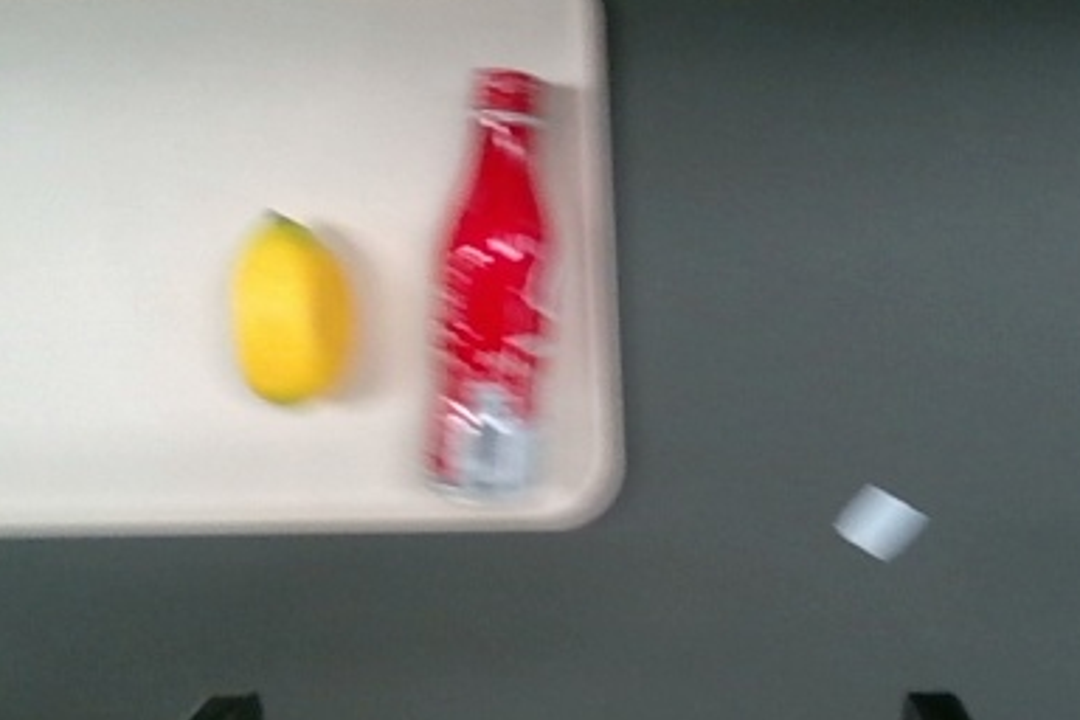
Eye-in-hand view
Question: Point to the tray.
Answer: (40, 85)

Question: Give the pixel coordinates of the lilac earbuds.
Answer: Lilac earbuds not visible.

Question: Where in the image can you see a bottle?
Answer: (485, 299)

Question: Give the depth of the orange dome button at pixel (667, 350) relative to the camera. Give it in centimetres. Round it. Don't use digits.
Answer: Orange dome button not visible.

